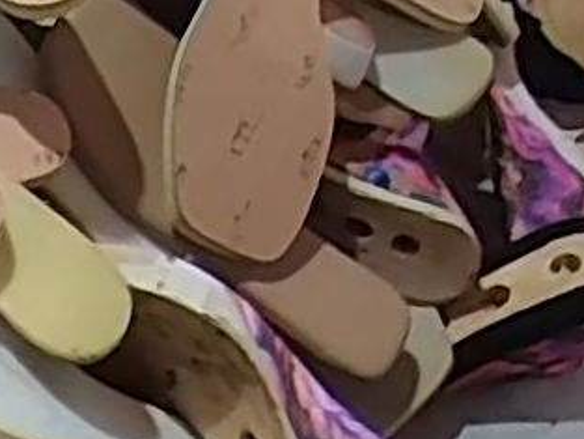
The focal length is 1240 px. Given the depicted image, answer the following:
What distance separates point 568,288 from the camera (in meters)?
0.671

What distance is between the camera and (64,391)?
1.773 ft

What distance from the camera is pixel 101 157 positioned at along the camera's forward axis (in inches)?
22.92

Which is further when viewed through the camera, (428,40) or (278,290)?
(428,40)

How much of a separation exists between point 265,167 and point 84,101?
0.093 meters

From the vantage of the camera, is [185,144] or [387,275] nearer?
[185,144]

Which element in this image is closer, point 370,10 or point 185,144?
point 185,144

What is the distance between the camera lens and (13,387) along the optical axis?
1.689 feet

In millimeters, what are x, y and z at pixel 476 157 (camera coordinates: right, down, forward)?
(122, -41, 831)

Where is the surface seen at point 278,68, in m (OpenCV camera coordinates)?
(-0.006, -0.074, 0.606)

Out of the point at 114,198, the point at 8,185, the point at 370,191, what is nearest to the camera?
the point at 8,185

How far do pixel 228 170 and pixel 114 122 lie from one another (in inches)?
2.33

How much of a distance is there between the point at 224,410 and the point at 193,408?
0.021 metres

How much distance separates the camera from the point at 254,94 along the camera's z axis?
59.5 centimetres

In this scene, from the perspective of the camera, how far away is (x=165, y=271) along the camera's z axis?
0.559 meters

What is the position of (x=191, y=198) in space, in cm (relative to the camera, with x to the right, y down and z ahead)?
(-4.8, -1.0, 58.7)

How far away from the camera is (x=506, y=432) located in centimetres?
70.4

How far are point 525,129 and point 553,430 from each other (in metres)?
0.180

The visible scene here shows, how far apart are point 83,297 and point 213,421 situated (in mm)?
107

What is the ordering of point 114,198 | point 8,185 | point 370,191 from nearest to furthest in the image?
point 8,185
point 114,198
point 370,191

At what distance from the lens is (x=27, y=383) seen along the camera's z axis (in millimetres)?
521

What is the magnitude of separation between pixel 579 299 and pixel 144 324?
0.234 meters

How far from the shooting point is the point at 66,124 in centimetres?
57.0
